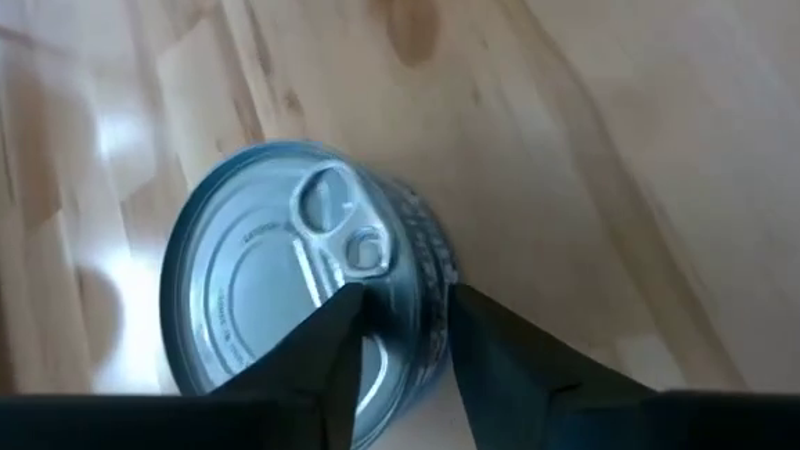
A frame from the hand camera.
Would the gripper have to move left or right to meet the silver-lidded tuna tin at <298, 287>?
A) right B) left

B

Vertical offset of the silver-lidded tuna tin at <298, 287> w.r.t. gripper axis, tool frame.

2 millimeters up

